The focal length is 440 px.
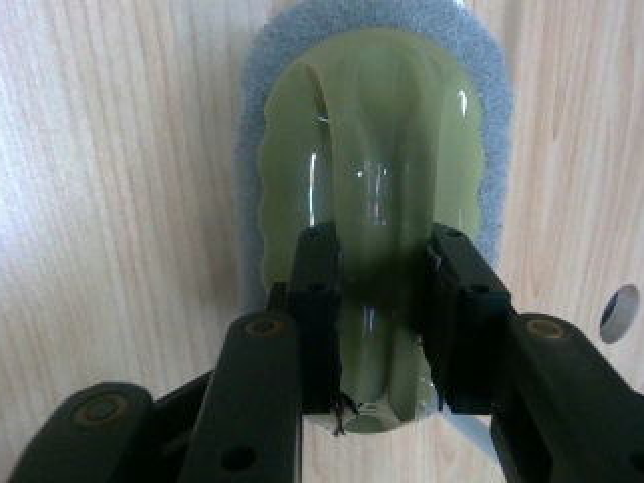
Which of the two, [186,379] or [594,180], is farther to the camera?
[594,180]

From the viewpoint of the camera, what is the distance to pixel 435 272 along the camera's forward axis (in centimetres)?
8.8

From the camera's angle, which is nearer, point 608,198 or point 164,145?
point 164,145

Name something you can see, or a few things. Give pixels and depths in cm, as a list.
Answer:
- pale green scrubber (373, 151): 9.1 cm

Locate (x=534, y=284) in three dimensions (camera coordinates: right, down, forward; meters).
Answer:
(0.137, 0.028, 0.277)

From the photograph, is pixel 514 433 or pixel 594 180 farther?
pixel 594 180

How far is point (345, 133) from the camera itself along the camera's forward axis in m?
0.090

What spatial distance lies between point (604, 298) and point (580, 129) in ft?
0.471

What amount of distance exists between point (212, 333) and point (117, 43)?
11.2 centimetres

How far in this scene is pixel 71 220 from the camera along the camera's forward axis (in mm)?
149

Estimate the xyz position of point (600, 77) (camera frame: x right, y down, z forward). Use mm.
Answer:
(163, -96, 249)

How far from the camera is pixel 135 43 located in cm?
14.3

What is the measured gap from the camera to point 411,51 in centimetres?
9.1

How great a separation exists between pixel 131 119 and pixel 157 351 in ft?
0.292

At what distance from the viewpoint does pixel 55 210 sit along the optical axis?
0.479 feet

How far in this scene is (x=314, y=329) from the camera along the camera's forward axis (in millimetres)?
77

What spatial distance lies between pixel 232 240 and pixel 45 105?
0.076m

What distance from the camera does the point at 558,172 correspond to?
25.6 cm
